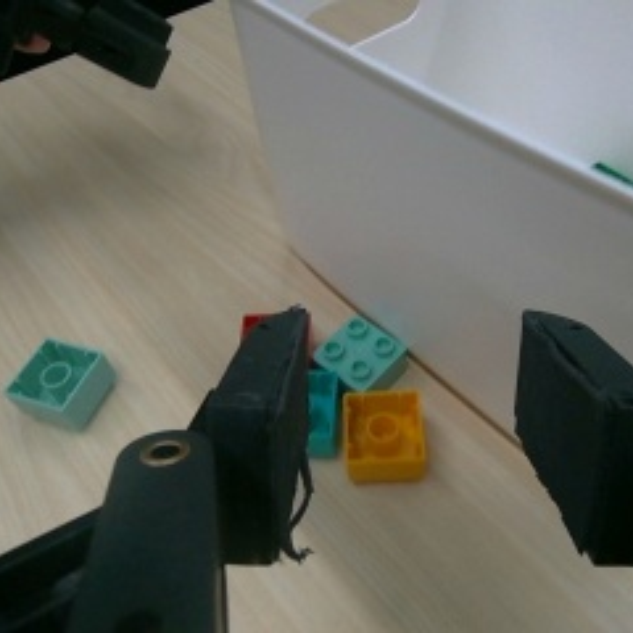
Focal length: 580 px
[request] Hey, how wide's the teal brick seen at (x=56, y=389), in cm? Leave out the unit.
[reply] 3.9
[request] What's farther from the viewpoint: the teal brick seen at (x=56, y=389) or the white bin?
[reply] teal brick
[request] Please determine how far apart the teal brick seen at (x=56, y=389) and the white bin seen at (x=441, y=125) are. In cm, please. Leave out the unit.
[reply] 20.2
